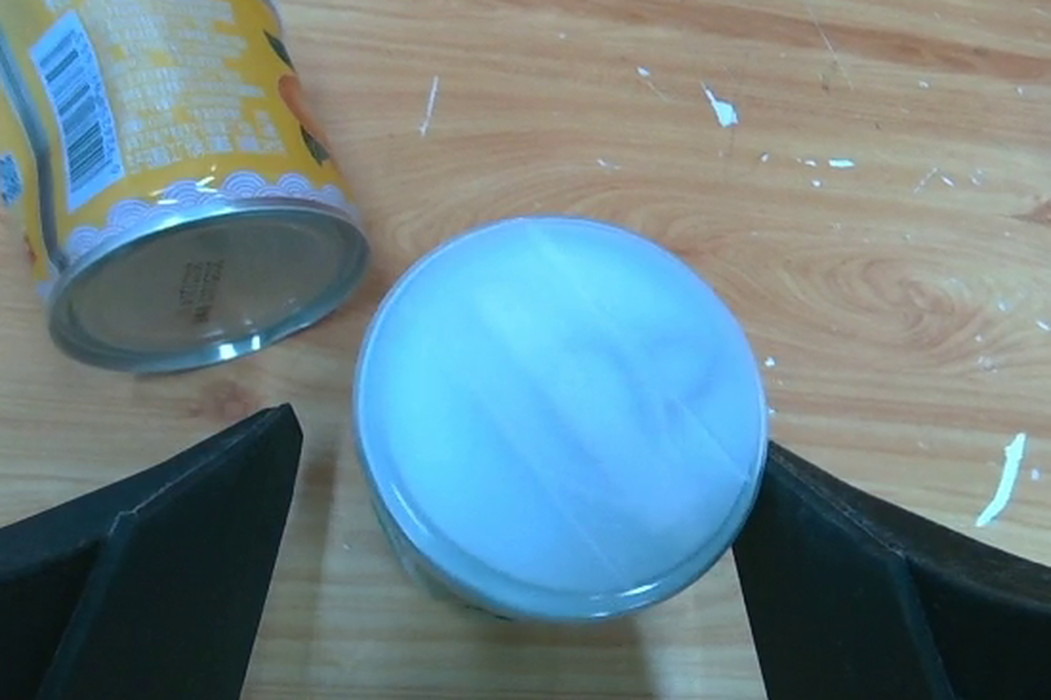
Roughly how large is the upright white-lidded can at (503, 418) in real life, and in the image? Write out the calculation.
Actual size ≈ 6.8 cm
Endpoints: (355, 418), (767, 418)
Apparent size = 767 - 355 = 412 px
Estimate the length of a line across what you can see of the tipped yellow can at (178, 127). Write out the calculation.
Actual size ≈ 6.0 cm
Endpoints: (1, 191), (295, 85)
Apparent size = sqrt((295 - 1)^2 + (191 - 85)^2) = 313 px
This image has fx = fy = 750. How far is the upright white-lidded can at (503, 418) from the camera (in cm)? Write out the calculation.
Depth = focal length * actual size / apparent size = 750 * 6.8 / 412 = 12.4 cm
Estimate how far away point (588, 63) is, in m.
0.24
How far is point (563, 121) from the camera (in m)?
0.23
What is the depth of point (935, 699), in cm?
7.3
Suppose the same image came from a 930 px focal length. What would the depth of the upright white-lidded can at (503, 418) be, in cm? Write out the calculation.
Depth = focal length * actual size / apparent size = 930 * 6.8 / 412 = 15.3 cm
